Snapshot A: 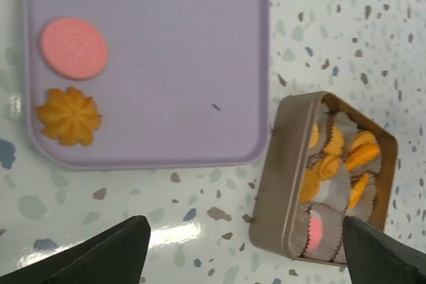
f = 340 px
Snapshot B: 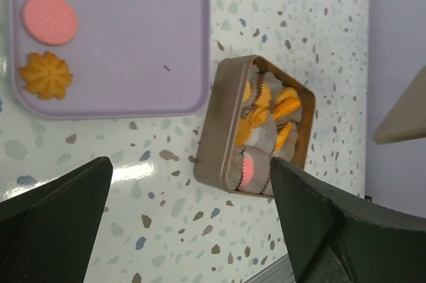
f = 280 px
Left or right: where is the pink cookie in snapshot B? left
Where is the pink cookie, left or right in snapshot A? left
